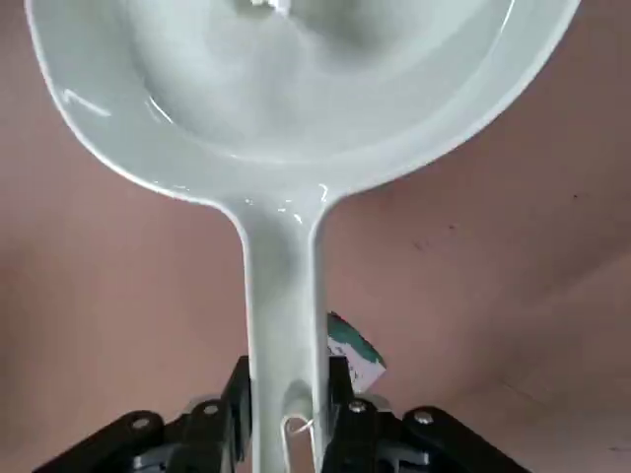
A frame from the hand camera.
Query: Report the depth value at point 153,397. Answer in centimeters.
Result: 37.5 cm
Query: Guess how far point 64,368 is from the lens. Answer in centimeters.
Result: 40.4 cm
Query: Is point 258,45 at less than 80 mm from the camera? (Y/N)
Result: N
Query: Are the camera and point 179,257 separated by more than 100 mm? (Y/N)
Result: Y
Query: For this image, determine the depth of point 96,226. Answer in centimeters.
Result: 37.2 cm
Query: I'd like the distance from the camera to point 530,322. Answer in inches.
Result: 10.7 in
